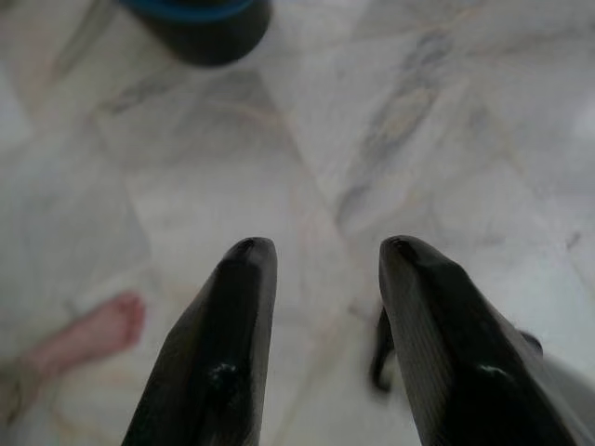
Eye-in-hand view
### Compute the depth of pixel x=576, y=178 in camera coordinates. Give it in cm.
The camera sees pixel x=576, y=178 at a depth of 63.3 cm.

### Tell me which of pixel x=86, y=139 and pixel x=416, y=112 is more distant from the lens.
Depth comparison of pixel x=86, y=139 and pixel x=416, y=112: the farther is pixel x=86, y=139.

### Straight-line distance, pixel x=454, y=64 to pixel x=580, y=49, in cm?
The distance separating pixel x=454, y=64 and pixel x=580, y=49 is roughly 21.0 cm.

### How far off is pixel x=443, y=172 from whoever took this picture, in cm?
From the lens, pixel x=443, y=172 is about 65.5 cm away.

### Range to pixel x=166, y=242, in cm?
Relative to the camera, pixel x=166, y=242 sits at a depth of 71.7 cm.

